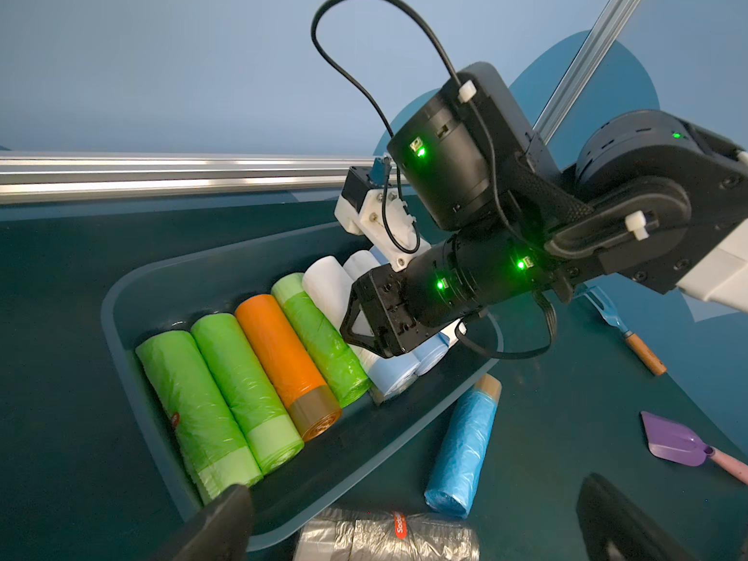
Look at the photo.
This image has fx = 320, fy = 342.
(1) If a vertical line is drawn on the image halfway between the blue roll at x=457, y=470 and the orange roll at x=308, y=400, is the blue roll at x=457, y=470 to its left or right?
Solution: Right
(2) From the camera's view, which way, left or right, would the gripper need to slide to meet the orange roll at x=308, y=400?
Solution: Left
